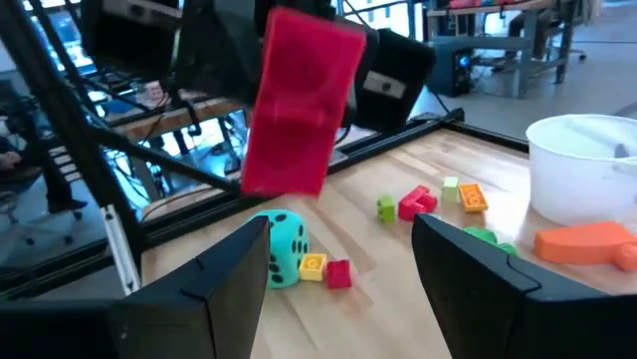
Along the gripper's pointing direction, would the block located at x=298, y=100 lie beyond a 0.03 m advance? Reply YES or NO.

NO

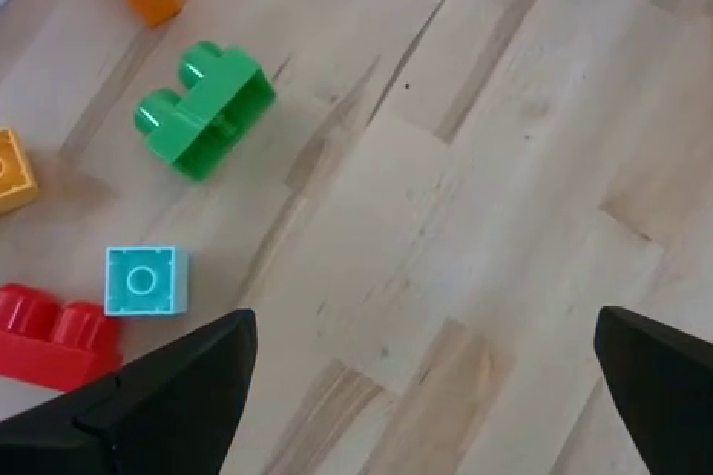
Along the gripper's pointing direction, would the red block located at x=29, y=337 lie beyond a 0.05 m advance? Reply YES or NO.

YES

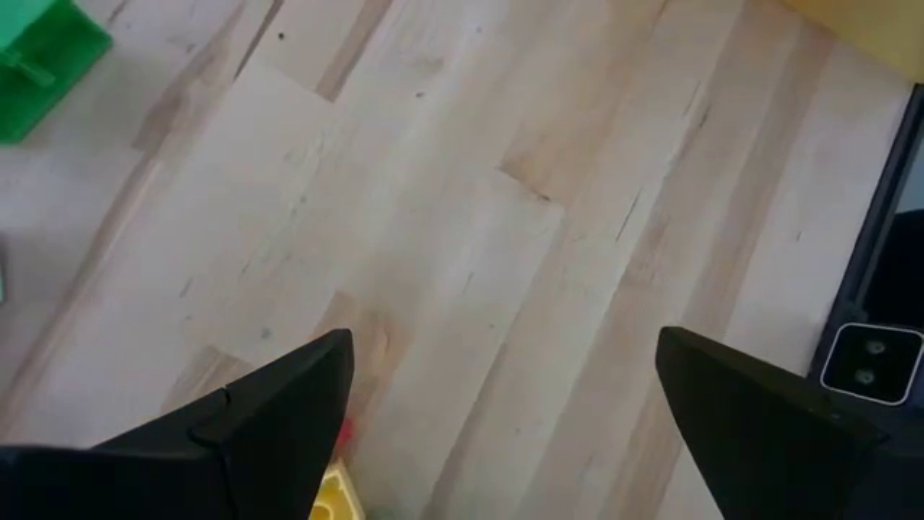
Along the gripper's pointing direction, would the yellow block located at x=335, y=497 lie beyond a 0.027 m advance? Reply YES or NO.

YES

